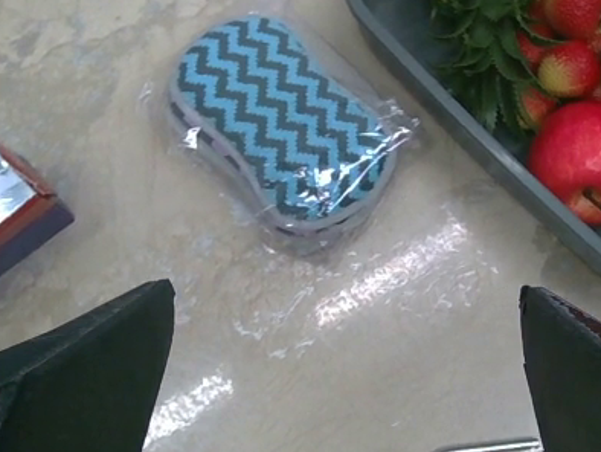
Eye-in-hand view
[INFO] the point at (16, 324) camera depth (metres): 0.39
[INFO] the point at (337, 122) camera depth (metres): 0.36
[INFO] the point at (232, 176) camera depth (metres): 0.38
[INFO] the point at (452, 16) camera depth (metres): 0.39
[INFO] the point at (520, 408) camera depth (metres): 0.37
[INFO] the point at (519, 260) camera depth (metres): 0.39
